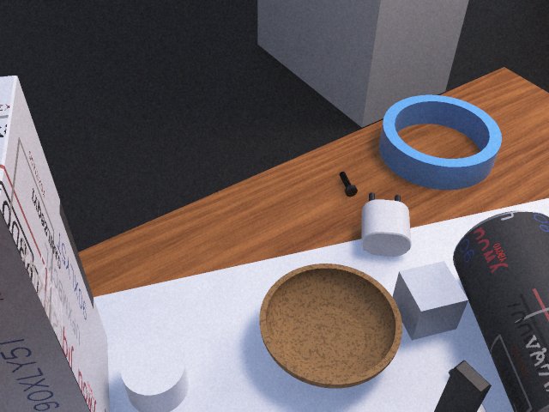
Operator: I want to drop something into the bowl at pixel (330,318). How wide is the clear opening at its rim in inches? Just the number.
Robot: 3.0
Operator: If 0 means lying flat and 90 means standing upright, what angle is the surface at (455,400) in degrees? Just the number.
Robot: 90
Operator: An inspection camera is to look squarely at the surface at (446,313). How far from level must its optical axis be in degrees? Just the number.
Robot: 0
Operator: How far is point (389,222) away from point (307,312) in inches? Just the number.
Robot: 3.3
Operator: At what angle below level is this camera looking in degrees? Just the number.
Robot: 45
